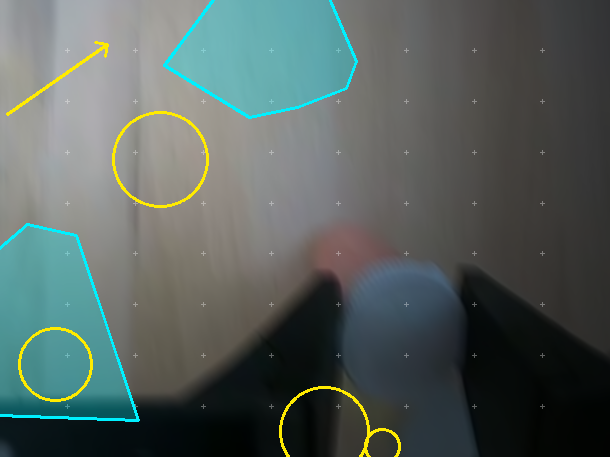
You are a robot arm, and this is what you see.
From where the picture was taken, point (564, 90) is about nineteen centimetres away.
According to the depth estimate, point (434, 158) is seventeen centimetres from the camera.
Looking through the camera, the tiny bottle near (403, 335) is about ten centimetres away.
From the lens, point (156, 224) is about fifteen centimetres away.
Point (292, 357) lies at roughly seven centimetres from the camera.
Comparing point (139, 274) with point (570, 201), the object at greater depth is point (570, 201).
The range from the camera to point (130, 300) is twenty-nine centimetres.
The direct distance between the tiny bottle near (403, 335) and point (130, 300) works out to twenty-three centimetres.
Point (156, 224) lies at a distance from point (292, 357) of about ten centimetres.
